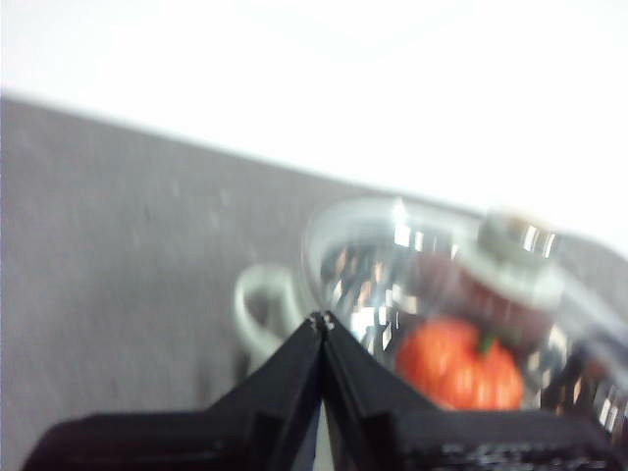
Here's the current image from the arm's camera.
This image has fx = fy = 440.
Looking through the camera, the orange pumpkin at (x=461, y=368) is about 27.6 cm away.
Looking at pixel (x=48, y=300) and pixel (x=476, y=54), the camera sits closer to pixel (x=48, y=300).
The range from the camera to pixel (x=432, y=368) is 28.0 cm.
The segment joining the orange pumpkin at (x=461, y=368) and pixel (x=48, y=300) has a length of 31.1 cm.
